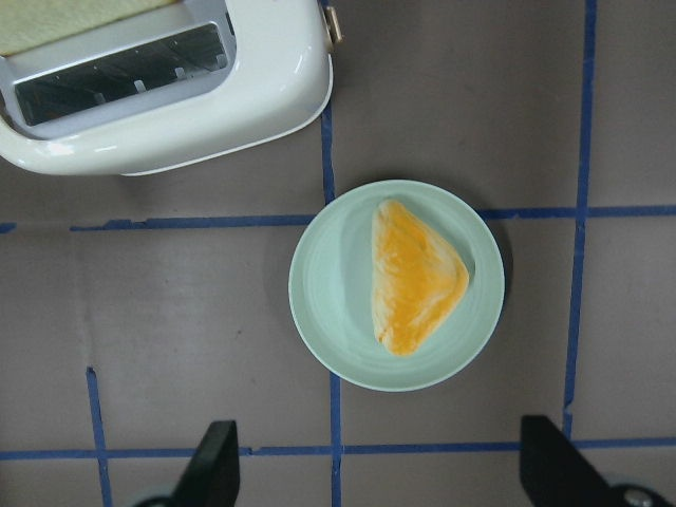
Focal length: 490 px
estimated 3D distance, the spot at pixel [190, 230] to the spot at pixel [434, 329]: 250 mm
the spot at pixel [633, 182] distance to camera: 460 mm
farther from lens, the spot at pixel [190, 230] or the spot at pixel [130, 52]: the spot at pixel [190, 230]
Distance (the spot at pixel [377, 398], the spot at pixel [365, 52]): 336 mm
distance between the spot at pixel [633, 182] and the spot at pixel [278, 290]: 354 mm
the spot at pixel [434, 329] depth from viewpoint: 456 mm
range to the spot at pixel [365, 52]: 440 mm
